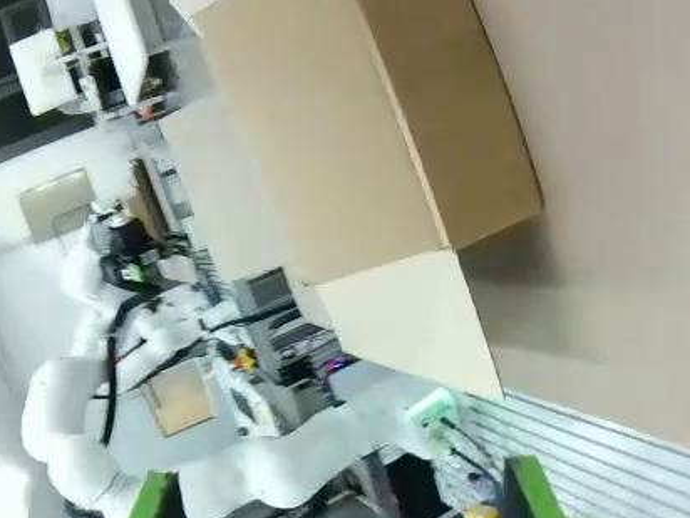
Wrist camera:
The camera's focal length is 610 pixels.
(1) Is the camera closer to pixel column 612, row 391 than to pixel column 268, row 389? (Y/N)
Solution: Y
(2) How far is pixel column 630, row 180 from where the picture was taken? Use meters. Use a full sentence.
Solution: Looking through the camera, pixel column 630, row 180 is about 0.390 m away.
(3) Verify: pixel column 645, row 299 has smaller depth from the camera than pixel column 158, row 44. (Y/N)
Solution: Y
